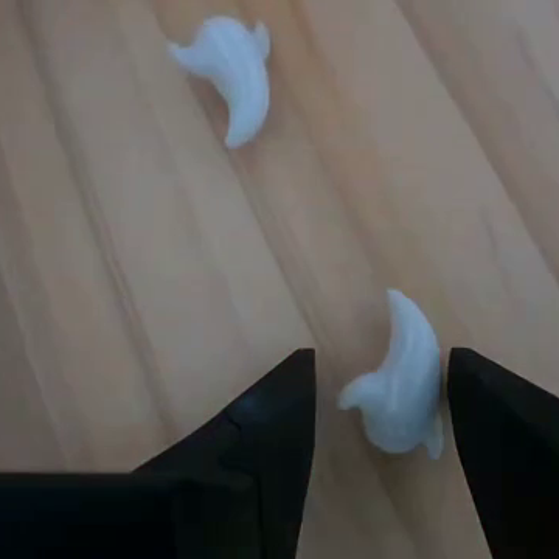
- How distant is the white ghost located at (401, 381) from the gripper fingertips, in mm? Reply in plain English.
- The straight-line distance between the gripper tips and the white ghost located at (401, 381) is 8 millimeters.
